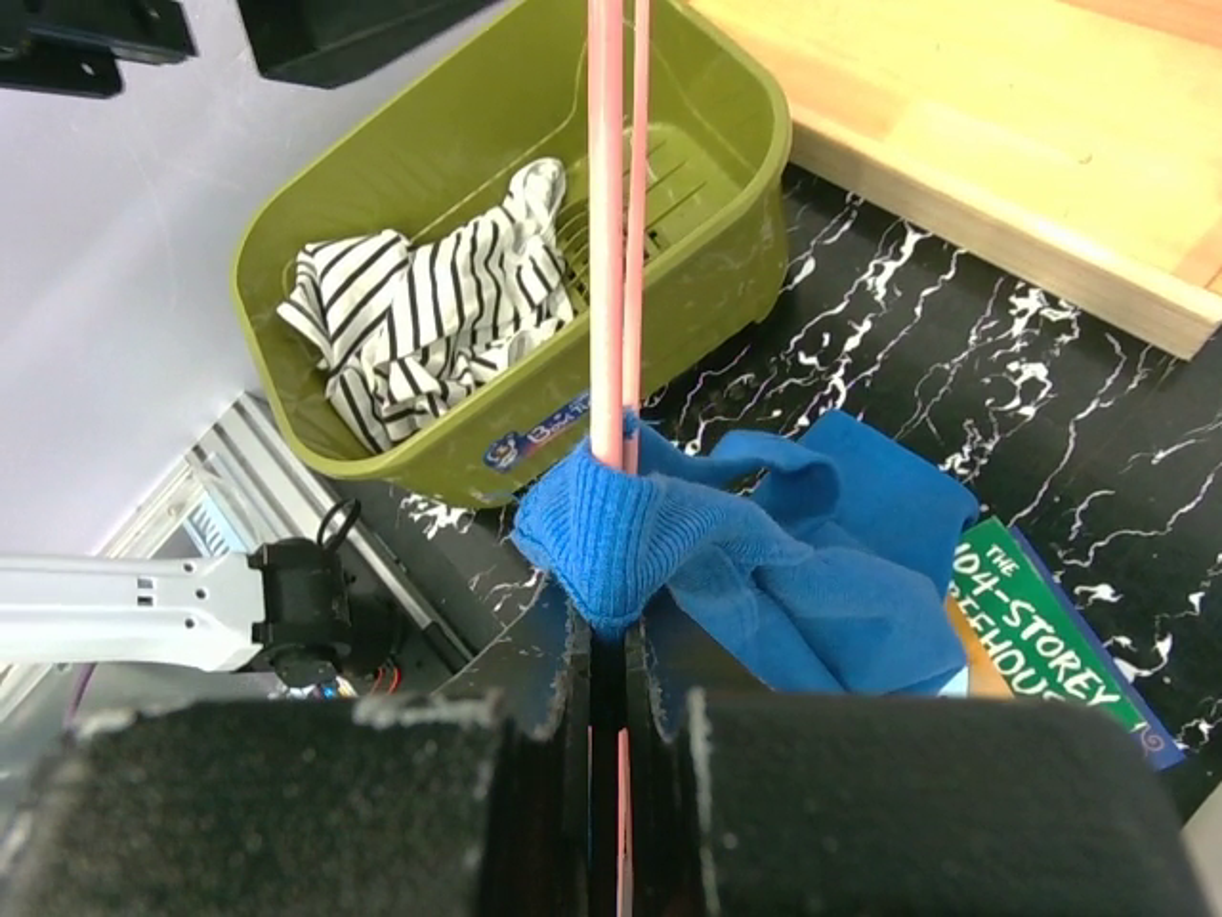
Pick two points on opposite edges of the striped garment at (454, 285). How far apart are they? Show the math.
Physical size ≈ 22.8 cm
Opposite edges: (316, 366), (555, 227)
Size in pixels = √((555 − 316)² + (366 − 227)²) = 276 px
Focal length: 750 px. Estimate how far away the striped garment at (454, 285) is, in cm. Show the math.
Distance from the camera = focal length × physical size ÷ size in pixels = 750 × 22.8 ÷ 276 = 62.0 cm
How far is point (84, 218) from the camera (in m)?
0.564
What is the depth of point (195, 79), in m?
0.557
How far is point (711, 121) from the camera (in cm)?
57.7
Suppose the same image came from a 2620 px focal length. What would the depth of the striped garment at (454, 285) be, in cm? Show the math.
Distance from the camera = focal length × physical size ÷ size in pixels = 2620 × 22.8 ÷ 276 = 216.4 cm
